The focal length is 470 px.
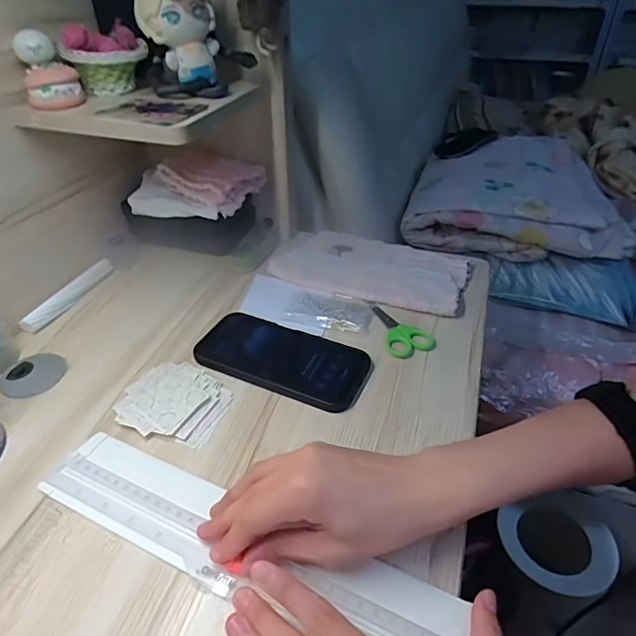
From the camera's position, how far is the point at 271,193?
641 millimetres

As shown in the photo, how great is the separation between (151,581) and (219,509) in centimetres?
6.0

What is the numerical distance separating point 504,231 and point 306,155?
16.22 inches

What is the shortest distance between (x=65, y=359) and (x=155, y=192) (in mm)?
228

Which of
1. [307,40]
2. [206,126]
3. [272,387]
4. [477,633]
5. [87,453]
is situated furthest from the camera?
[307,40]

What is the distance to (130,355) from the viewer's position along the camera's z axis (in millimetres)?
484

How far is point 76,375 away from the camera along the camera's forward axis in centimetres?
46.4

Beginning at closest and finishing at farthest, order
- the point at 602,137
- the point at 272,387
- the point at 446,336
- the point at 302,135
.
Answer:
the point at 272,387 → the point at 446,336 → the point at 302,135 → the point at 602,137

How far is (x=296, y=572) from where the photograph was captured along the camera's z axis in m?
0.306

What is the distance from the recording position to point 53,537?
1.093 feet

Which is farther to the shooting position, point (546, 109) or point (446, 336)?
point (546, 109)

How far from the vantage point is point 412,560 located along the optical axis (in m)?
0.319

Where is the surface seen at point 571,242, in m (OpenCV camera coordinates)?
(0.463, -0.138, 0.865)

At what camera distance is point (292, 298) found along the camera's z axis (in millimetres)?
545

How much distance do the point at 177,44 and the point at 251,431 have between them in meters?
0.375

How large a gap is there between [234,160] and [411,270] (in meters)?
0.266

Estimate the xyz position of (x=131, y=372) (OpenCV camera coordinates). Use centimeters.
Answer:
(-18.2, 5.3, 46.1)

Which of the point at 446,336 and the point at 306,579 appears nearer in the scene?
the point at 306,579

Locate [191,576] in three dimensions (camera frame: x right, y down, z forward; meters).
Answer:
(-0.083, 0.170, 0.310)

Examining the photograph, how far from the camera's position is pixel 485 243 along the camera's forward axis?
2.931ft

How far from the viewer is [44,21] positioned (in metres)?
0.503

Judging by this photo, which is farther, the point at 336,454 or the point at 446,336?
the point at 446,336

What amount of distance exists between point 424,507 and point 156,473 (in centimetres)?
20.8
